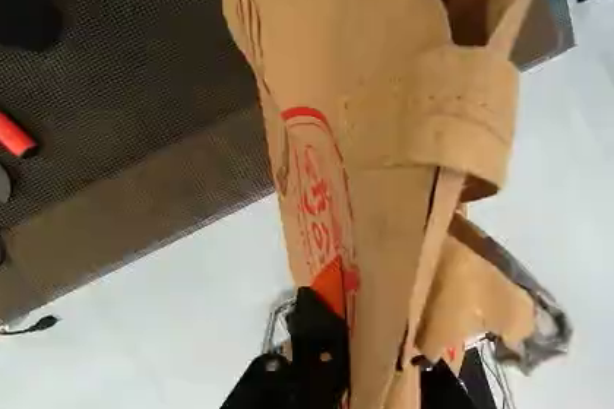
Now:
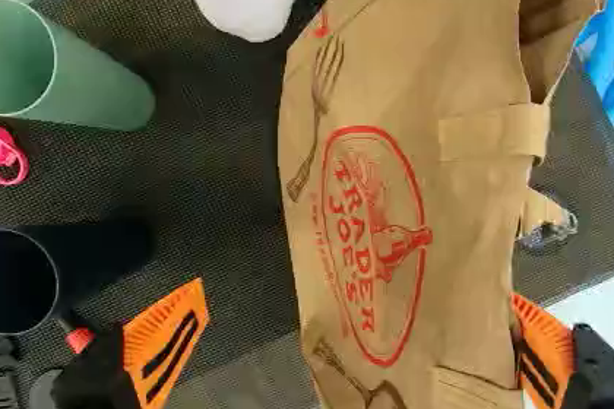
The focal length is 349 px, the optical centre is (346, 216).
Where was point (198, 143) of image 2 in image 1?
out of view
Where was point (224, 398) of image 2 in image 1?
[153, 189]
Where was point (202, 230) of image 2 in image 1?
[112, 5]
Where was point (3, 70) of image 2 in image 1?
out of view
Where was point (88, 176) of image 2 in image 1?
out of view
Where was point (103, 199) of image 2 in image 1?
out of view
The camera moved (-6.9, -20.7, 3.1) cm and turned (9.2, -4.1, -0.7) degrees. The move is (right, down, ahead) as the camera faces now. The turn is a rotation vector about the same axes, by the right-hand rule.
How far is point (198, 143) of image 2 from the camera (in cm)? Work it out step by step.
Match in image 1: out of view, so can't triangulate
Estimated depth ≈ 43.3 cm
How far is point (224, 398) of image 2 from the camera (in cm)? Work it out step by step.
Match in image 1: (153, 189)
Lens distortion: small
With the camera's turn undone = (153, 189) rotated by (-9.2, 4.1, 0.7) degrees = (184, 243)
Shift in y = 243 - 398 = -155 px
Pixels from centre = 243 - 216 = 27 px
Depth = (focal length × move down - pixels from centre × move ahead) / shift = (349 × (-20.7) - 27 × 3.1) / (-155) = (-7224.3 - 83.7) / (-155) = -7308 / (-155) = 47.1 cm
